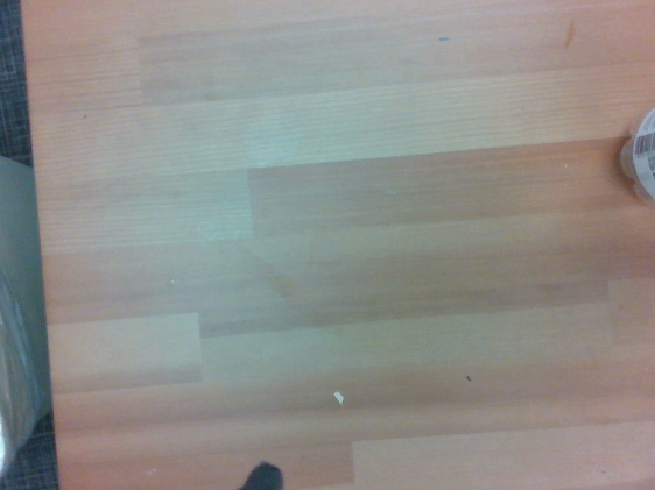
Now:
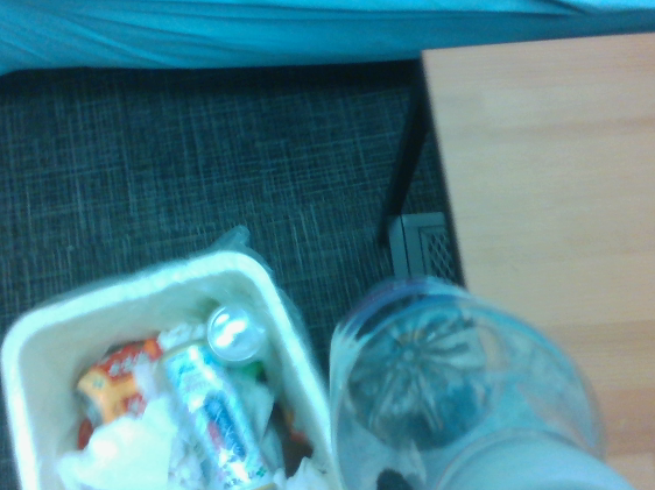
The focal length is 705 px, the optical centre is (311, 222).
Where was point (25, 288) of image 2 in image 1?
out of view
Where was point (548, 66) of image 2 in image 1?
out of view
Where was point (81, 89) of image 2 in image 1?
out of view
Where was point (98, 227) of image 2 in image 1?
out of view
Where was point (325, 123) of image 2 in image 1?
out of view
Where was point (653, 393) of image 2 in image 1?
[234, 237]
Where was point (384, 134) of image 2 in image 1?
out of view
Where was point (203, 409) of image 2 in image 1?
out of view
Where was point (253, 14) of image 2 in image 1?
out of view
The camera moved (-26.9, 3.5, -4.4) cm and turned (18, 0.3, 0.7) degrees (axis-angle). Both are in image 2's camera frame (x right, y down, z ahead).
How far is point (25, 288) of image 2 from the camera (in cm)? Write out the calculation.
In image 1: out of view, so can't triangulate
Estimated depth ≈ 115.2 cm
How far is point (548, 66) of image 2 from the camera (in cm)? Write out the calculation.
In image 1: out of view, so can't triangulate
Estimated depth ≈ 53.9 cm
